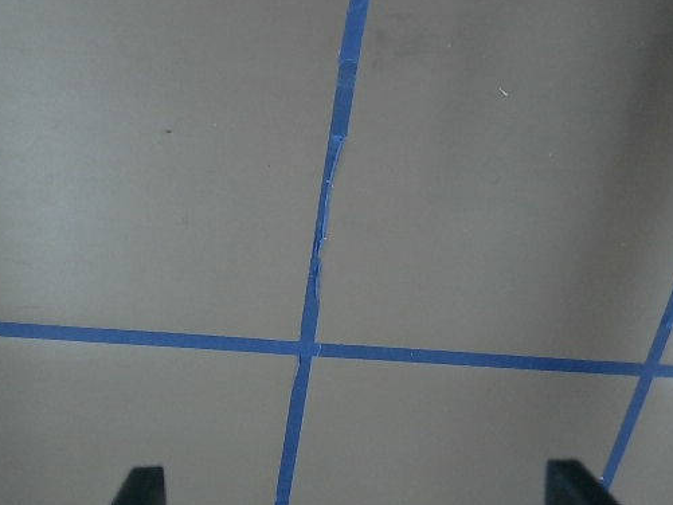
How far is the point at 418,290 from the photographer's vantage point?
38.9 centimetres

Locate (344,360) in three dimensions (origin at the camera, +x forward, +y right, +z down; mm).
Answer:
(401, 5, 69)

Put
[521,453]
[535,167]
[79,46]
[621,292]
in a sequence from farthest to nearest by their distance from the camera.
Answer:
[521,453] → [621,292] → [535,167] → [79,46]

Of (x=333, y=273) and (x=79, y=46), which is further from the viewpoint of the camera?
(x=333, y=273)

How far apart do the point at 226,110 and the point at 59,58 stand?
0.287ft

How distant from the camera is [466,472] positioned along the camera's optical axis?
45.0 cm

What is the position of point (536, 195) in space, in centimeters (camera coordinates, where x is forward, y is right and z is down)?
(37.5, 11.8, -3.4)

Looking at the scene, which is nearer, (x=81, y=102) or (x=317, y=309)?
(x=81, y=102)

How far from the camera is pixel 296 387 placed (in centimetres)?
40.4

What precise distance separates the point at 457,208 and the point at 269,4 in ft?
0.511

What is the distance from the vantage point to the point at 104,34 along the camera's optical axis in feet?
1.015

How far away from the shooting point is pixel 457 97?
13.64 inches

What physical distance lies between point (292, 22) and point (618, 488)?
1.331 ft

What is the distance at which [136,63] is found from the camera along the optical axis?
31.7cm

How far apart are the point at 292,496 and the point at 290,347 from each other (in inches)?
4.78

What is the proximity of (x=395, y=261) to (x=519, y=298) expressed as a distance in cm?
8.6

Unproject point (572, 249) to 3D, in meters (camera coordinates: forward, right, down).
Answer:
(0.392, 0.145, -0.002)

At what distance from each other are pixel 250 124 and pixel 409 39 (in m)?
0.095

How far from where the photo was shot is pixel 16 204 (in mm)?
335

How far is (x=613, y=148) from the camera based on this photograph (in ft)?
1.215

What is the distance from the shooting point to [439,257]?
0.382 metres

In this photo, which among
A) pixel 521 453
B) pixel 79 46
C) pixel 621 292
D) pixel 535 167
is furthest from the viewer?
pixel 521 453
